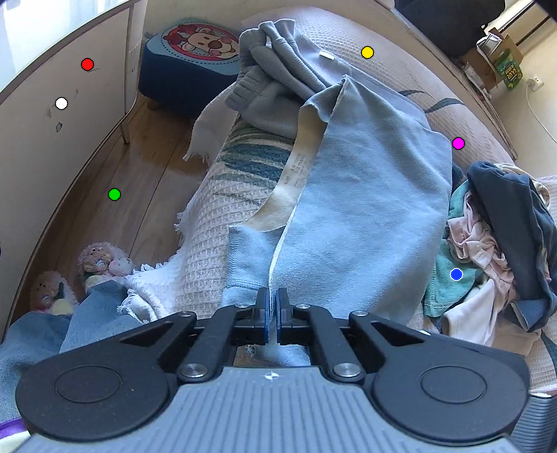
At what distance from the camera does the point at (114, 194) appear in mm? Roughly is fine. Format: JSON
{"result_mm": 524}
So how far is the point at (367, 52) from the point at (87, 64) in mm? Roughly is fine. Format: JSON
{"result_mm": 438}
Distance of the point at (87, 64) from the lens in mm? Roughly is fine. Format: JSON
{"result_mm": 203}
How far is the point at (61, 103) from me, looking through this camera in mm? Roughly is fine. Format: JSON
{"result_mm": 201}
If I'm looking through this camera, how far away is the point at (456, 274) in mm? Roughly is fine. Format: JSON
{"result_mm": 312}
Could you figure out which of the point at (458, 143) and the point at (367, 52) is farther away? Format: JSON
{"result": "point at (458, 143)"}
